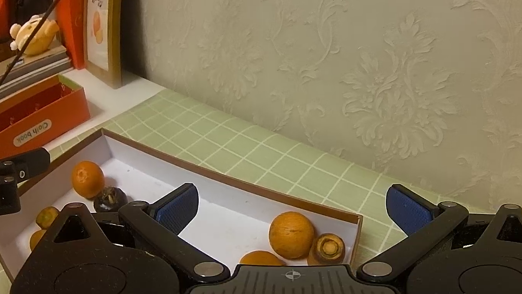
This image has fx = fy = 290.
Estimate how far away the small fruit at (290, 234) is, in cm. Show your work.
Physical size ~ 3.8 cm
Edge pixels: (269, 226), (312, 243)
Apparent size = sqrt((312 - 269)**2 + (243 - 226)**2) = 46 px
Depth = focal length * physical size / apparent size = 290 * 3.8 / 46 = 24.0 cm
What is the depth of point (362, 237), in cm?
25.4
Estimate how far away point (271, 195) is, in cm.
24.7
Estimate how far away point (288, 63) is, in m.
0.381
